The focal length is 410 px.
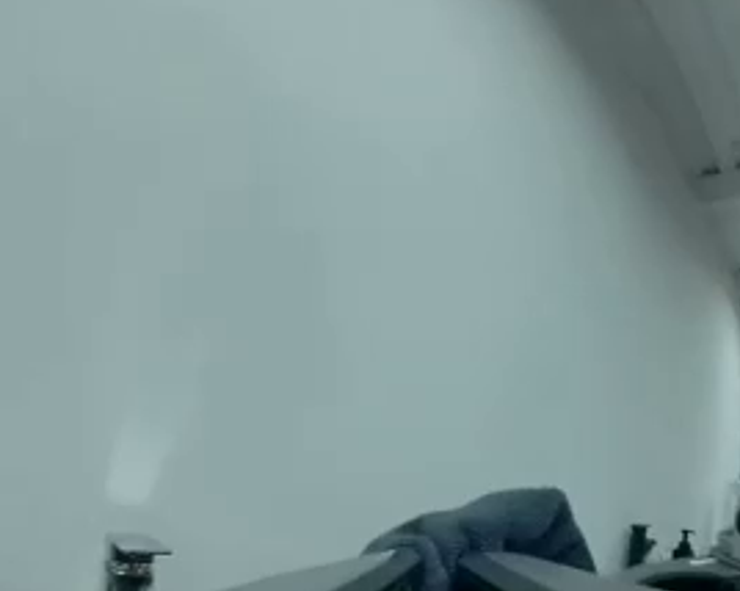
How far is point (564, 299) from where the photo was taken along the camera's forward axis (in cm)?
89.4

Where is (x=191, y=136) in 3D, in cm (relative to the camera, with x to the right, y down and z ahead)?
(-20.5, -18.4, 46.4)

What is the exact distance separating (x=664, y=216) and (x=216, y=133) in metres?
1.85

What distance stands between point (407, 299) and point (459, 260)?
0.14 m

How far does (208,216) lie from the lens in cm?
46.3

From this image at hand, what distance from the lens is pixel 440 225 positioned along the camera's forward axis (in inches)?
26.81

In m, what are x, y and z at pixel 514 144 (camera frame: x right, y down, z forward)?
(0.307, -0.336, 0.863)

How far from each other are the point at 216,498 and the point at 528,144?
0.92 metres

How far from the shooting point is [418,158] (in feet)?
2.21

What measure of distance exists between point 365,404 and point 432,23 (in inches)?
28.83

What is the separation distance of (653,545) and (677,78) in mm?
2057

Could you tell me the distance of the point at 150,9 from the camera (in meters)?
0.45

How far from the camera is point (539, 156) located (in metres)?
0.92

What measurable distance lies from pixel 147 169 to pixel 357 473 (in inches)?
17.17

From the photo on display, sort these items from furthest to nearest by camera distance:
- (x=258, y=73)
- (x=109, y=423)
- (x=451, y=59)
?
(x=451, y=59) → (x=258, y=73) → (x=109, y=423)

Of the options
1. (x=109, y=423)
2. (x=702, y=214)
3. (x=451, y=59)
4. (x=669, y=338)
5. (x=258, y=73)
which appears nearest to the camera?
(x=109, y=423)

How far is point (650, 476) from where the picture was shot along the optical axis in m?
1.13

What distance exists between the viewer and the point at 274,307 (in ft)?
1.61

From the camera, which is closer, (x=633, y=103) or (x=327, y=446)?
(x=327, y=446)

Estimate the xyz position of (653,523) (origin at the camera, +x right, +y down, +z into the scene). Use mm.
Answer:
(989, 790, 1121)

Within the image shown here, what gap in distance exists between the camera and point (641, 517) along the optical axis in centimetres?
105.3

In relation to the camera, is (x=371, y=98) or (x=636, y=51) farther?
(x=636, y=51)
